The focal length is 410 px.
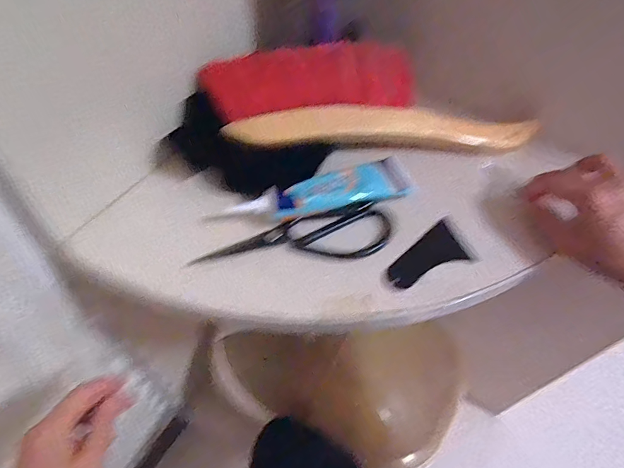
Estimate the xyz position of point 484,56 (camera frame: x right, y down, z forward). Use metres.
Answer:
(0.215, -0.221, 0.523)

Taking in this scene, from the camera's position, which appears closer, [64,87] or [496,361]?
[64,87]

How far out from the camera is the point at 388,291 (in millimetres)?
369

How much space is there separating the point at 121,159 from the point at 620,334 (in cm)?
65.0

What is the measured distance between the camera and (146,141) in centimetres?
42.2

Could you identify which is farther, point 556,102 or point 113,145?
point 556,102

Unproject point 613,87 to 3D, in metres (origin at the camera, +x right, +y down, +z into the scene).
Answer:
(0.267, -0.129, 0.376)

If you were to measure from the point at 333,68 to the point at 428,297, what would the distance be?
260 millimetres

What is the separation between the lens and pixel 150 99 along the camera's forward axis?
0.421 m

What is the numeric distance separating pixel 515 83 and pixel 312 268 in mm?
340

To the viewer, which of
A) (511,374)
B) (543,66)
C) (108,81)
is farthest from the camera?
(511,374)

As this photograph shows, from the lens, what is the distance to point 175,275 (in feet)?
1.180

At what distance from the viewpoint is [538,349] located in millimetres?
665

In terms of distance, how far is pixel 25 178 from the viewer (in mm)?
348

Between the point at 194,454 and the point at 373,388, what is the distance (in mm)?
411

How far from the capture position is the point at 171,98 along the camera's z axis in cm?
42.9

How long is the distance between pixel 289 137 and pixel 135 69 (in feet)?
0.550

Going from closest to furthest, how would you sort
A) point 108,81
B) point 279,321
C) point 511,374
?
point 279,321
point 108,81
point 511,374

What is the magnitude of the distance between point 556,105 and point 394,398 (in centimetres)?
51.6

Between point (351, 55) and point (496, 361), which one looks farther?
point (496, 361)

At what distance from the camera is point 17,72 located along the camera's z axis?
1.139 ft

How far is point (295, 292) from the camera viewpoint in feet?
1.212

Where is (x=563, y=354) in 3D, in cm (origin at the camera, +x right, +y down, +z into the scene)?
(37.7, 18.2, 63.5)
